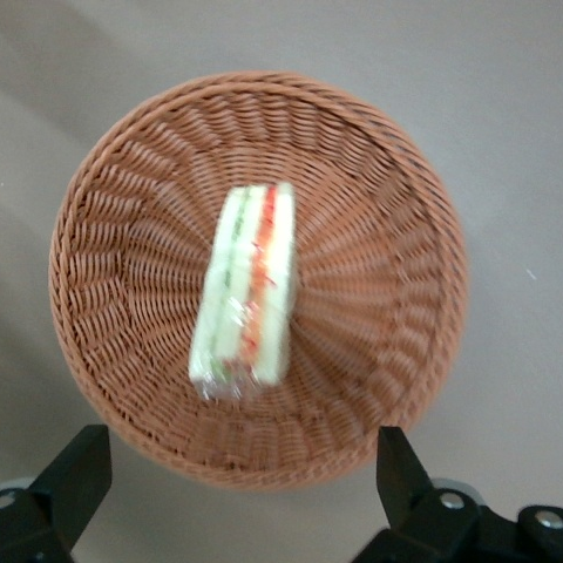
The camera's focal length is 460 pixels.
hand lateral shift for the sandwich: 9 mm left
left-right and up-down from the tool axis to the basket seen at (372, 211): 81 mm right and 78 mm up
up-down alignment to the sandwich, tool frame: 32 mm up
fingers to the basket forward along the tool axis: 191 mm
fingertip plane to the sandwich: 117 mm
